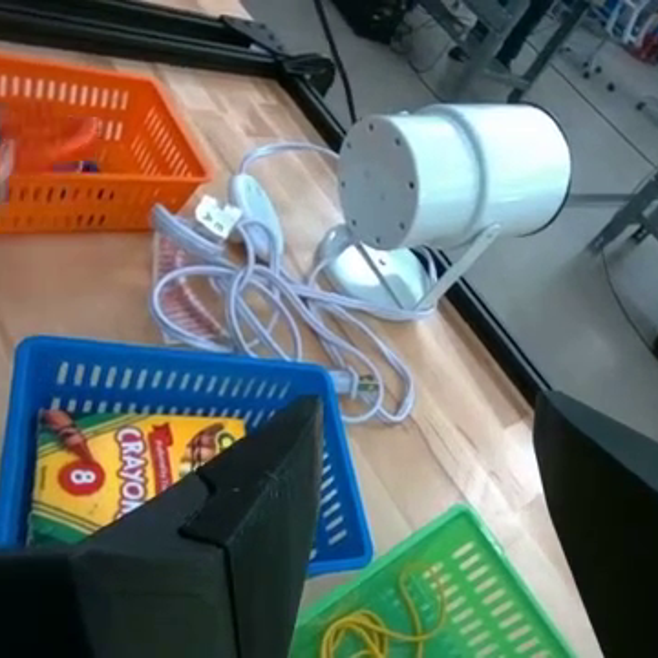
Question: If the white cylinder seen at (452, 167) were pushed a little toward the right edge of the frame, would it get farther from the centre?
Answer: Yes.

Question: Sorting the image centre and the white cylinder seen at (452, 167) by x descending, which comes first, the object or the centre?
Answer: The object.

